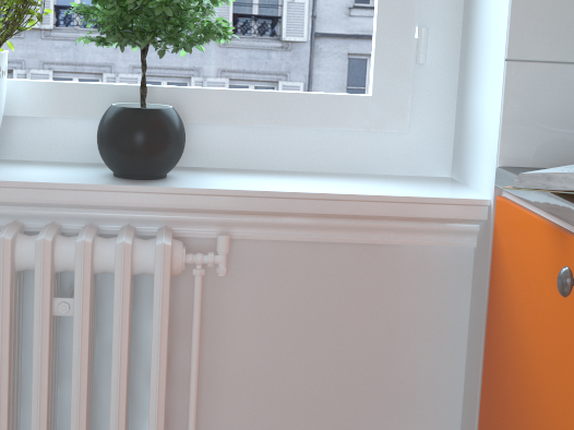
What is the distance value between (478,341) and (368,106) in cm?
47

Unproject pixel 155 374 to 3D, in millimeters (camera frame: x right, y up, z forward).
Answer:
(-214, -259, 1586)

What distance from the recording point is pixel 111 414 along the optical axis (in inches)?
62.7

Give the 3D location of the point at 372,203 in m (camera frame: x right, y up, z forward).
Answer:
(0.14, 0.02, 1.65)

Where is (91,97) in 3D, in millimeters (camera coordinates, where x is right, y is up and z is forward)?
(-365, 218, 1779)

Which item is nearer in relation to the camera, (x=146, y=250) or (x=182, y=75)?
(x=146, y=250)

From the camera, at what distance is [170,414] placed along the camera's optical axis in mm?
1744

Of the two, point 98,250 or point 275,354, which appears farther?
point 275,354

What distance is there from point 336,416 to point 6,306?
62 centimetres

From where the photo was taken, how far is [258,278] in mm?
1713

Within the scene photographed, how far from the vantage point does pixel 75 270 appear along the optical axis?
1543 millimetres

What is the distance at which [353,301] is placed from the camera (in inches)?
68.4

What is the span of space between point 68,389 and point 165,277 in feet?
1.06

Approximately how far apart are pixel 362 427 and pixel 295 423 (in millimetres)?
123

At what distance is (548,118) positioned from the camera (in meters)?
1.62

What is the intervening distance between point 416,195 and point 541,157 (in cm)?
22

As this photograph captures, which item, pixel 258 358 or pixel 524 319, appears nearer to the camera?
pixel 524 319

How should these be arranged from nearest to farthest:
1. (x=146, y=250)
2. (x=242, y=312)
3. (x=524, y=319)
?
(x=524, y=319), (x=146, y=250), (x=242, y=312)

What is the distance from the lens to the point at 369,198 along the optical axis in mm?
1636

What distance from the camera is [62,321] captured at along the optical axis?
5.55ft

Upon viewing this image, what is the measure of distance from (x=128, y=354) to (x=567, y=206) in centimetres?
73

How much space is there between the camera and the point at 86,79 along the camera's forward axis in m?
1.78

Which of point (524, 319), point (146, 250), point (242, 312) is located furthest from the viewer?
point (242, 312)
